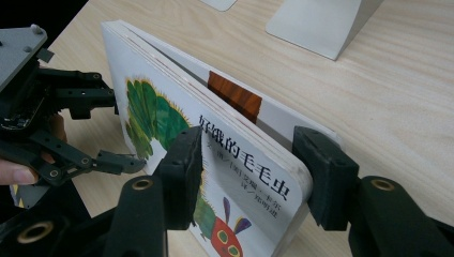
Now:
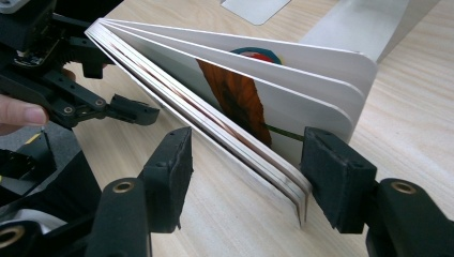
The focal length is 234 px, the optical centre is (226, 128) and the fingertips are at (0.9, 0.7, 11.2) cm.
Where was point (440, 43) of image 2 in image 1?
[416, 10]
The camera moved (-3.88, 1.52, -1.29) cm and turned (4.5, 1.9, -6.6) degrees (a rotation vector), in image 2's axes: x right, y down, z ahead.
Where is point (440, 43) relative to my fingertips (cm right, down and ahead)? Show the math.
Match in image 1: (416, 10)
Lens distortion: small
Corrected for the turn = (416, 10) rotated by (-4.5, -1.9, 6.6) degrees = (408, 55)
Parallax in x = 408 - 440 = -32 px
Pixels from centre = 408 - 226 = 182 px
Depth = (focal length * move right - pixels from centre * move ahead) / parallax = (234 * (-3.88) - 182 * (-1.29)) / (-32) = (-907.92 - (-234.78)) / (-32) = -673.14 / (-32) = 21.0 cm
Right of the camera ~ 19.4 cm
Down from the camera ~ -7.7 cm
From the fingertips = (right, down, depth) - fingertips = (19.4, -7.7, 21.0) - (0.9, 0.7, 11.2) = (18.5, -8.4, 9.8) cm
Between the fingers? no
